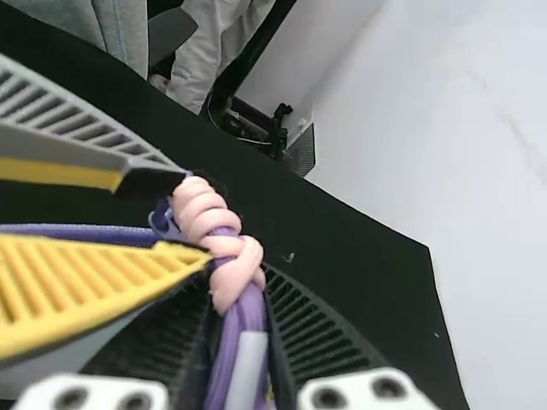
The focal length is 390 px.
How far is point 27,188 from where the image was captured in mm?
362

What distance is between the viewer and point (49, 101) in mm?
94

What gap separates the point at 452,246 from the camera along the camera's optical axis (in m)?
0.759

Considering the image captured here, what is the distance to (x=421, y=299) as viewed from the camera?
603 mm

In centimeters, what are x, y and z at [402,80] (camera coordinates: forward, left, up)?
(115.5, -39.9, 35.8)

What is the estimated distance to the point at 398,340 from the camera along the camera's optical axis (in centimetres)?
51.9

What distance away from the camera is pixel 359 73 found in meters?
1.425

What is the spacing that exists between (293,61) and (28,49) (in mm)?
1464

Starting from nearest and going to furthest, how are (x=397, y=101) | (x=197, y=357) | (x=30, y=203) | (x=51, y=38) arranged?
1. (x=197, y=357)
2. (x=30, y=203)
3. (x=51, y=38)
4. (x=397, y=101)

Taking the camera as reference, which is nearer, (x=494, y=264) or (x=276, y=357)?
(x=276, y=357)

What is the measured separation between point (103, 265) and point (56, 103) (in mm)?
44

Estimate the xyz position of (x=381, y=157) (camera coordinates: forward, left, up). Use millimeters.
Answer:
(1086, -319, 122)

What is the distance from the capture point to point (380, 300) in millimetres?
547

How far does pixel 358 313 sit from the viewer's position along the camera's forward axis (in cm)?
50.7

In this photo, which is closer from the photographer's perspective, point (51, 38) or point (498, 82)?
point (51, 38)

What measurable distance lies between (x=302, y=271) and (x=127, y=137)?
1.339 feet

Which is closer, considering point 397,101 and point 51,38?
point 51,38

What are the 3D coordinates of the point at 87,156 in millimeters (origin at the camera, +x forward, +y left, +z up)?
(103, 48, 12)

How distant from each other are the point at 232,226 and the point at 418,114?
101.9 centimetres

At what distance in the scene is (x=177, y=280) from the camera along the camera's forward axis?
9.3 centimetres

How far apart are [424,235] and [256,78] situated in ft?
4.352

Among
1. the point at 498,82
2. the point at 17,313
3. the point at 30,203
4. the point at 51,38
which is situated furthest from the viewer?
the point at 498,82

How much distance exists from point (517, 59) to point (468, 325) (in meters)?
0.551
